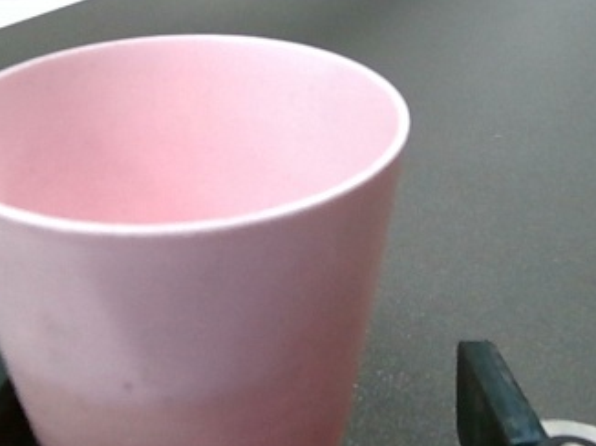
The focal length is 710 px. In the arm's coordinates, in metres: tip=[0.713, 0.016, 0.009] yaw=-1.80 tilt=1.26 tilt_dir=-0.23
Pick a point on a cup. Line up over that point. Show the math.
Cup: pixel (169, 205)
Where the gripper would land: (254, 406)
Gap right in the picture ≈ -0.016 m
Gap up in the picture ≈ 0.008 m
Picture right, in the arm's axes = (cos(yaw), sin(yaw)) = (cos(-1.80), sin(-1.80)) = (-0.227, -0.974)
Picture up, in the arm's axes = (-sin(yaw), cos(yaw)) = (0.974, -0.227)
Move = gap right × picture right + gap up × picture up = -0.016 × (-0.227, -0.974) + 0.008 × (0.974, -0.227) = (0.011, 0.014) m
Goal = tip + move = (0.713, 0.016) + (0.011, 0.014) = (0.724, 0.030) m
Distance to move = √(0.011² + 0.014²) = 0.018 m
Lined up before the move (within 0.02 m)? 0.018 < 0.02, so yes
